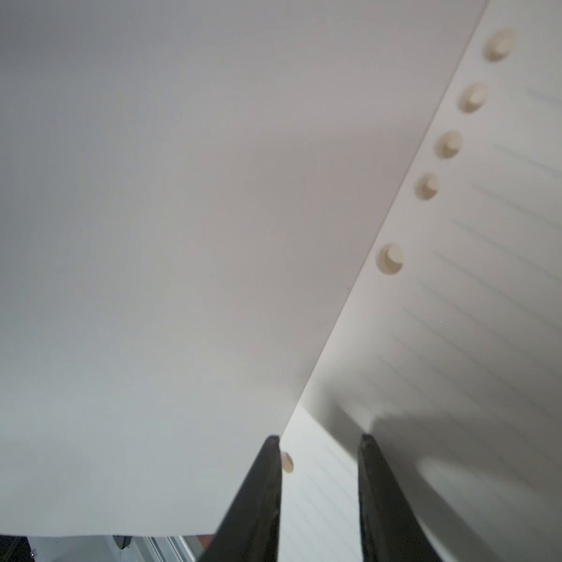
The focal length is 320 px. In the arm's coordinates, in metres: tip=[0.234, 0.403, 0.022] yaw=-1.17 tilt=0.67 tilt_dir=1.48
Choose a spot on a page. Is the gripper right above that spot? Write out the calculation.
Page: pixel (554, 356)
Going straight down, the gripper lands at: (343, 444)
Offset right in the image ≈ 0.052 m
Offset up in the image ≈ 0.040 m
Image right, in the arm's axes = (cos(yaw), sin(yaw)) = (cos(-1.17), sin(-1.17)) = (0.390, -0.921)
Image up, in the arm's axes = (-sin(yaw), cos(yaw)) = (0.921, 0.390)
Move = offset right * image right + offset up * image up = 0.052 * (0.390, -0.921) + 0.040 * (0.921, 0.390) = (0.057, -0.032) m
Goal = tip + move = (0.234, 0.403) + (0.057, -0.032) = (0.291, 0.371) m
Length of the move = sqrt(0.057^2 + (-0.032)^2) = 0.065 m
Lined up (within 0.02 m)? 0.065 >= 0.02, so no
